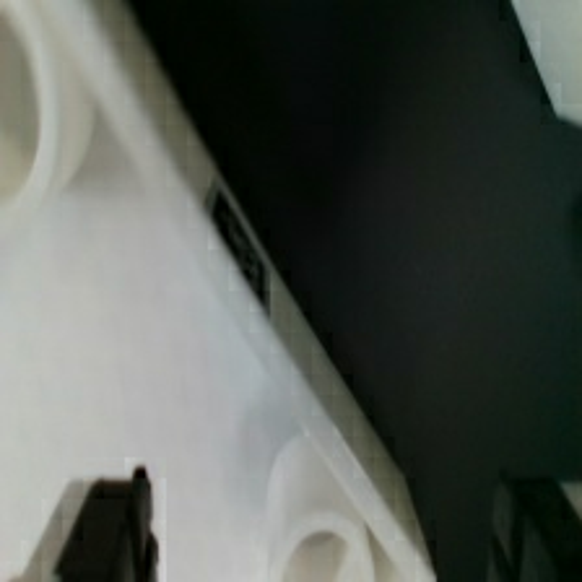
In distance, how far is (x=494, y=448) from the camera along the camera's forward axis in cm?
15.6

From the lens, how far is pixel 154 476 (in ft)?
0.471

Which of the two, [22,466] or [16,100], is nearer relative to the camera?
[16,100]

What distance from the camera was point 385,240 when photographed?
0.448 feet

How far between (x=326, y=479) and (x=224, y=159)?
0.064 metres

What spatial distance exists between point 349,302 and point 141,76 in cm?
7.5

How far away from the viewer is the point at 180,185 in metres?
0.099

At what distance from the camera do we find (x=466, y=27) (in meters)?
0.125

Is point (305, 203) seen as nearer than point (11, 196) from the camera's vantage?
No

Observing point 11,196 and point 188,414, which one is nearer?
point 11,196

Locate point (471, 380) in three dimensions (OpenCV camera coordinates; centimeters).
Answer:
(6.4, 1.9, 15.0)

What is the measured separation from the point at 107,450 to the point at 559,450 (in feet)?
0.549

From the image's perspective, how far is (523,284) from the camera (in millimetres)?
144

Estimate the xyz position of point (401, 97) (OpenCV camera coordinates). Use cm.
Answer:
(3.3, -3.3, 12.8)

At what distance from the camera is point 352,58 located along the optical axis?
0.125 meters

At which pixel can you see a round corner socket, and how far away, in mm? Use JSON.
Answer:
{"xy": [326, 552], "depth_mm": 141}

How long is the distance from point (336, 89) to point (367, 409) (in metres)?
0.064

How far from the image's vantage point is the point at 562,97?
0.127 m
